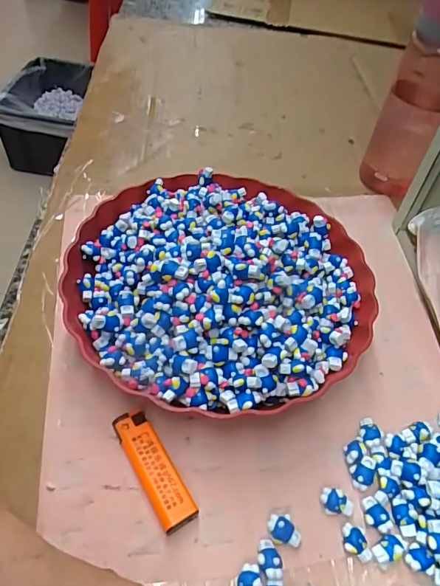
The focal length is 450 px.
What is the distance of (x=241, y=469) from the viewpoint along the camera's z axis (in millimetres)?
307

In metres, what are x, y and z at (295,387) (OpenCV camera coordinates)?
(0.051, 0.064, 0.303)

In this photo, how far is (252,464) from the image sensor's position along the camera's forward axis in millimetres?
310

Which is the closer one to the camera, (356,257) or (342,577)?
(342,577)

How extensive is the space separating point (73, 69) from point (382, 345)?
2.034 metres

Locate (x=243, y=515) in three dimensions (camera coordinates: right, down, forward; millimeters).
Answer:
(15, 143, 287)

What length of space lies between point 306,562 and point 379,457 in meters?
0.084

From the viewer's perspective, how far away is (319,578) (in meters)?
0.268

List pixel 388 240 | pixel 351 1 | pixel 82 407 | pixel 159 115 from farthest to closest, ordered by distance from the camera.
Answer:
1. pixel 351 1
2. pixel 159 115
3. pixel 388 240
4. pixel 82 407

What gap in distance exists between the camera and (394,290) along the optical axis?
42.4 centimetres

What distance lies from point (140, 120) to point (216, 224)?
292 mm

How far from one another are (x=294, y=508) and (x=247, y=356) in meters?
0.103

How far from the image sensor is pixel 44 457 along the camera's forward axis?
0.297 m

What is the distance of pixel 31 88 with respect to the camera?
1795 mm

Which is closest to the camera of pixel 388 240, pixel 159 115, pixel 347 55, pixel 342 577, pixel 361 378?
pixel 342 577

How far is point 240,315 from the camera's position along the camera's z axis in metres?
0.311

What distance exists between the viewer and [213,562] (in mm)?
268

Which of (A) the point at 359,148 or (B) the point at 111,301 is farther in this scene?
(A) the point at 359,148

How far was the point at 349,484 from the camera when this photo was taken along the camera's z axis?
0.302m

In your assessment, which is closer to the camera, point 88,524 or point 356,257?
point 88,524

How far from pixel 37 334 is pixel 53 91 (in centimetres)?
198.0

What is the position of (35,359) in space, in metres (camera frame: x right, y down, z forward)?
(-0.142, 0.051, 0.342)

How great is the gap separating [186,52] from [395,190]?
49.9 centimetres
